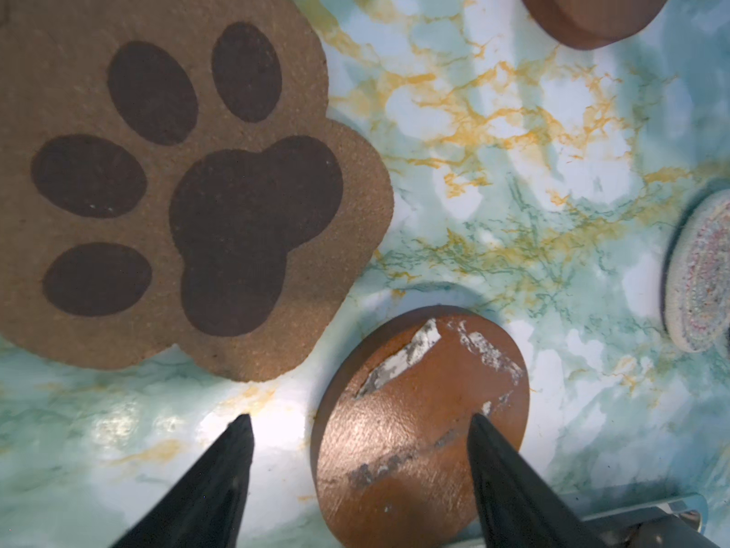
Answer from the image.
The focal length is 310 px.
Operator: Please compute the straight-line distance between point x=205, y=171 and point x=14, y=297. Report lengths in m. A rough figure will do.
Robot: 0.06 m
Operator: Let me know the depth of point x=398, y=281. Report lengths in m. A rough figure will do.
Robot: 0.13 m
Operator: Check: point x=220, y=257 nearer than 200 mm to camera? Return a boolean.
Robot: True
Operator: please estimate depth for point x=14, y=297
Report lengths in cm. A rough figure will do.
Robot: 8 cm
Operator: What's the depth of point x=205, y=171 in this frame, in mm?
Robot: 88 mm
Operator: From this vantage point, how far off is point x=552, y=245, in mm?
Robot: 158 mm
